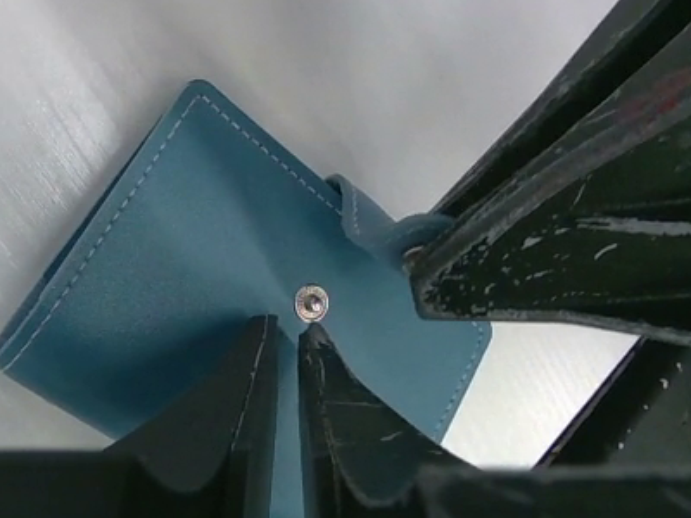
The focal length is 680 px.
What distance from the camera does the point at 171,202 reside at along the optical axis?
0.458ft

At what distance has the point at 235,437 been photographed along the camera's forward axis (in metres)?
0.083

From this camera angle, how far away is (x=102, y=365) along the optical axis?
0.433ft

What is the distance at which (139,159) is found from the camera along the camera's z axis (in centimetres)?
13.7

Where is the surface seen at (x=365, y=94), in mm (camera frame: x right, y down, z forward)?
(5, -45, 185)

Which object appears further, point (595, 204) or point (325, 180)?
point (325, 180)

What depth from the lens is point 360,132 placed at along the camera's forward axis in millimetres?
185

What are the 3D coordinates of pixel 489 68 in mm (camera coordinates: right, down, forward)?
(44, -58, 211)

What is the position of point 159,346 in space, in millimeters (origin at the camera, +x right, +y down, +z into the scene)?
(-39, 18, 138)

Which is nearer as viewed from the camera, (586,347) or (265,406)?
(265,406)

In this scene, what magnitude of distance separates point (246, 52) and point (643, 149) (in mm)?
98

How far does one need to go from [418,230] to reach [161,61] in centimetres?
7.2

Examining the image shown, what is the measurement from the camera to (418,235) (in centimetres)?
13.9

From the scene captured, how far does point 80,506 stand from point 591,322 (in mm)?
113

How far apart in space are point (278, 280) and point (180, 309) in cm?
2.5

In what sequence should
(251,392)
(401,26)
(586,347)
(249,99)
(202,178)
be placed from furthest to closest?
(586,347) > (401,26) > (249,99) > (202,178) > (251,392)

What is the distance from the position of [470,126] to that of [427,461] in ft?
0.481

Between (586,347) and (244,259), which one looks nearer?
(244,259)

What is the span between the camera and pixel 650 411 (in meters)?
0.254

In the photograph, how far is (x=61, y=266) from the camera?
12.9 cm

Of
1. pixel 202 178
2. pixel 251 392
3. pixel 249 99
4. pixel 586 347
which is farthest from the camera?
pixel 586 347

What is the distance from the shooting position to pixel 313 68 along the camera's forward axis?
0.176 metres

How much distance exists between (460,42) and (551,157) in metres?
0.102
